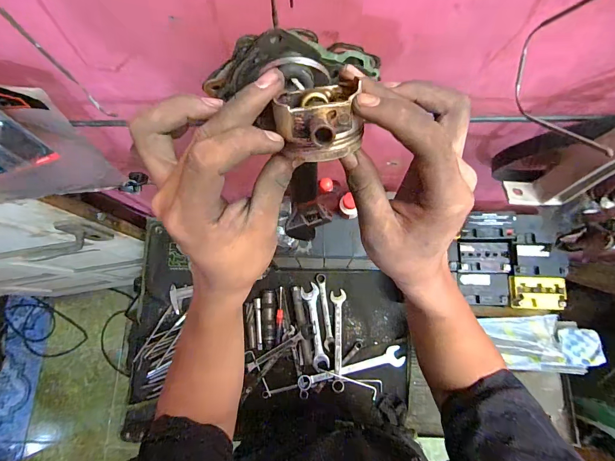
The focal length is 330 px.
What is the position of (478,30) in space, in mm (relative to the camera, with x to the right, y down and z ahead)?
(153, -178, 297)

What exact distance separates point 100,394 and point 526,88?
1.83 metres

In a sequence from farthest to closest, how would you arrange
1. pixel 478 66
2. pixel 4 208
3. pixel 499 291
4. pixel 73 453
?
1. pixel 73 453
2. pixel 499 291
3. pixel 4 208
4. pixel 478 66

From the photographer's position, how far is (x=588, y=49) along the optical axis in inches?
12.48

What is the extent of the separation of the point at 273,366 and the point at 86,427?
122.8 cm

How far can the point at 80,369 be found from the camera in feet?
4.83

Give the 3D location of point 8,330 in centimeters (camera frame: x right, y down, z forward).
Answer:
(-134.9, 45.2, 149.9)

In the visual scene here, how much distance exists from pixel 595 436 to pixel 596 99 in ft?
4.57

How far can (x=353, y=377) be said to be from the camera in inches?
29.95

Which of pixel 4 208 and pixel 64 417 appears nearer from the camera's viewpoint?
pixel 4 208

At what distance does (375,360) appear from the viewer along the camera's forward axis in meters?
0.76

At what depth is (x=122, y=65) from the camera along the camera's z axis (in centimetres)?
34.7

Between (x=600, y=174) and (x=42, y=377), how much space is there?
6.550 ft

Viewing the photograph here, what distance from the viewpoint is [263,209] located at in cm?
21.6

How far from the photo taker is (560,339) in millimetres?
663

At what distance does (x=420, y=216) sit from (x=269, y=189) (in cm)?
9.7

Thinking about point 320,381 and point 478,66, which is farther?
point 320,381

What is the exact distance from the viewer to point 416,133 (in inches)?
6.81

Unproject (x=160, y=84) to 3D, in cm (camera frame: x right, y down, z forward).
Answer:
(-16.4, -16.3, 37.1)

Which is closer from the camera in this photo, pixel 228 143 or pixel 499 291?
pixel 228 143

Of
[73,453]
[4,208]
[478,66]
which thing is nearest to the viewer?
[478,66]

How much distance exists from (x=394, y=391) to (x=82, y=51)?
2.593ft

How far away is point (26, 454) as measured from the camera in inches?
55.56
